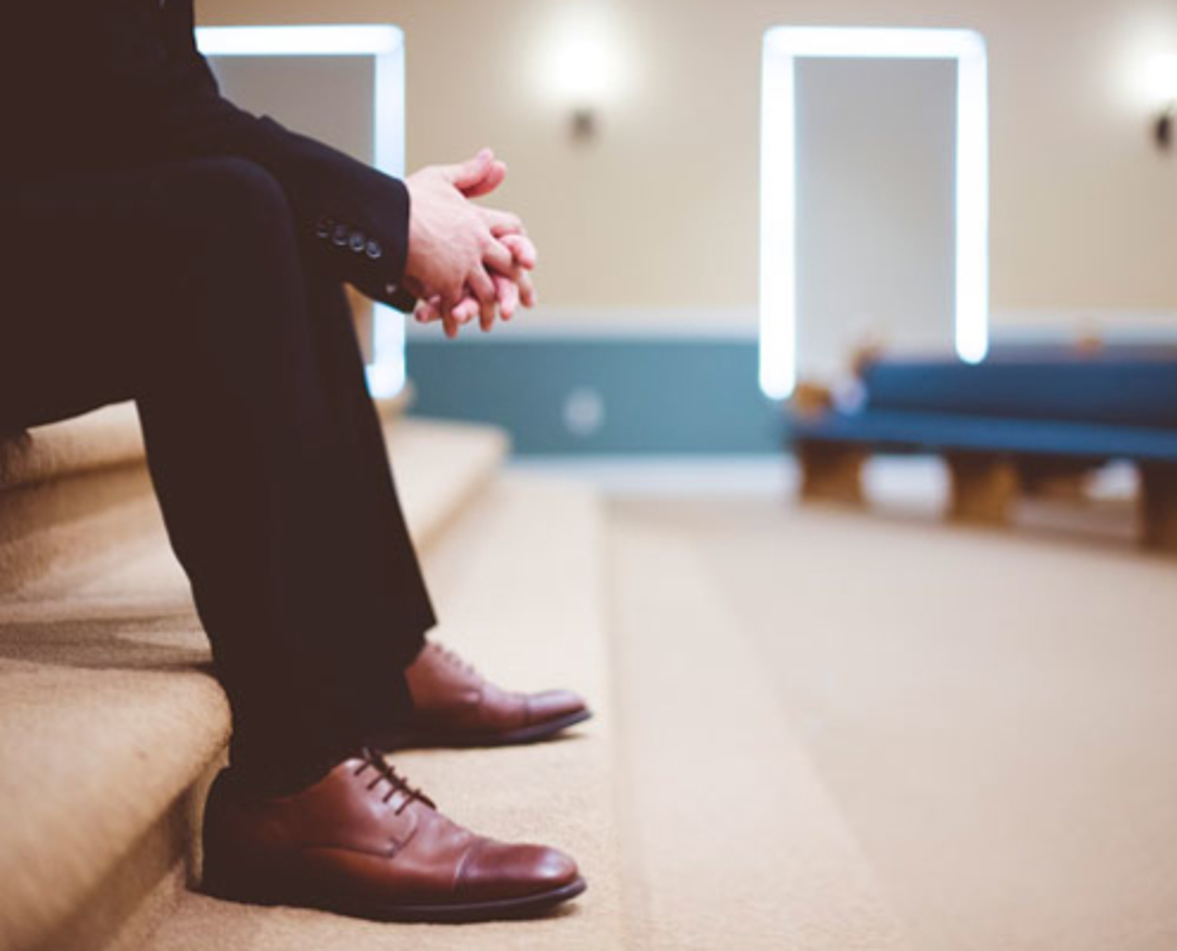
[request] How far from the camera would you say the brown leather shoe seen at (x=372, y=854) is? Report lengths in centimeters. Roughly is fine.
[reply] approx. 128 centimeters
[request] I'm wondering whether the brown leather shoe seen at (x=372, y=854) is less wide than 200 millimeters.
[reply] yes
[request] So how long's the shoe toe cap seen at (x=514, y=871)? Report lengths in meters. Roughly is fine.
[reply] approx. 0.09 meters
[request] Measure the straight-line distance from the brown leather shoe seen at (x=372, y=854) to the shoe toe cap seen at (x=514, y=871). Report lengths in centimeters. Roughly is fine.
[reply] approx. 11 centimeters
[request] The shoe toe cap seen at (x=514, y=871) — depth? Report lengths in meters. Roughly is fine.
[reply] approx. 1.30 meters
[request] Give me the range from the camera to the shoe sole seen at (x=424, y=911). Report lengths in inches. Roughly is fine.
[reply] approx. 51 inches
